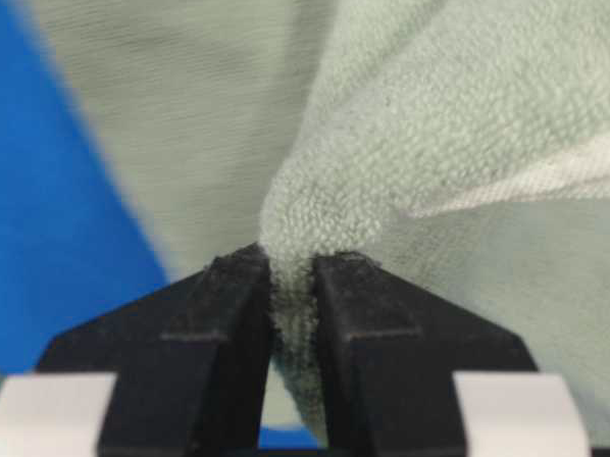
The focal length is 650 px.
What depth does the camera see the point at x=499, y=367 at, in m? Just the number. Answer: 0.098
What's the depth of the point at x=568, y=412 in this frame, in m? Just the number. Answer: 0.091
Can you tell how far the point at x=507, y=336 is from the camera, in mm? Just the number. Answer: 108
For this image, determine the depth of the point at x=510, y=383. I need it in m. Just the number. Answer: 0.096
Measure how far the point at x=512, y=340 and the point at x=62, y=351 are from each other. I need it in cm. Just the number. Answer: 7.4
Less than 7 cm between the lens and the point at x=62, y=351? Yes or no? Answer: No
